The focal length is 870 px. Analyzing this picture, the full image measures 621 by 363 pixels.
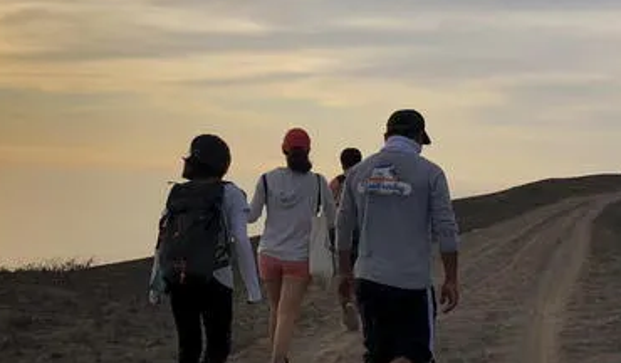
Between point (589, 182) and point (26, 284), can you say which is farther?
point (589, 182)

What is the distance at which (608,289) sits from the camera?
1398cm

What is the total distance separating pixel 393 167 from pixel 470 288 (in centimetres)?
880

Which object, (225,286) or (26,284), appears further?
(26,284)

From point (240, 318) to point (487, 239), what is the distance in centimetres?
1100

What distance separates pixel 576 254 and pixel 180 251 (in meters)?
13.6

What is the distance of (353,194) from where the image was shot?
6.36 metres

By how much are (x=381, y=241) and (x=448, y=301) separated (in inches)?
24.7

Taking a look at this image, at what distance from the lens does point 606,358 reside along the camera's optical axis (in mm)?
8974

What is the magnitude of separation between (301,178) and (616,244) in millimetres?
13826

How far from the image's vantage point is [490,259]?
58.8ft

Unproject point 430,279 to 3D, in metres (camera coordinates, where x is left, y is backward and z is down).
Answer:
(-0.83, -6.06, 0.68)

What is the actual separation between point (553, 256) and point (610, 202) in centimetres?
1314

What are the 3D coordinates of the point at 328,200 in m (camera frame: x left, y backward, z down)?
(-0.16, -8.05, 0.18)

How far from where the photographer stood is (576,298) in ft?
43.0

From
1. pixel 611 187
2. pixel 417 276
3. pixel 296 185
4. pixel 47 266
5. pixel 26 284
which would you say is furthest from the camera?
pixel 611 187

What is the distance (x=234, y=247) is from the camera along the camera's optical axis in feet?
21.1

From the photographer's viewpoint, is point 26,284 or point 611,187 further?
point 611,187

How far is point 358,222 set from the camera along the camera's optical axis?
6.35m

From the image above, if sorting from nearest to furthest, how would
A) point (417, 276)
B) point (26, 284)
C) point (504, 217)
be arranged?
point (417, 276), point (26, 284), point (504, 217)

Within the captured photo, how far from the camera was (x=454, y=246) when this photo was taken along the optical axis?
19.4 feet

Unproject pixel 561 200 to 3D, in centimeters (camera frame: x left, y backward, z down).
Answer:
(-960, -3378, 75)

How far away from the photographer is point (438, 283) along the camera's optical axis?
590 inches
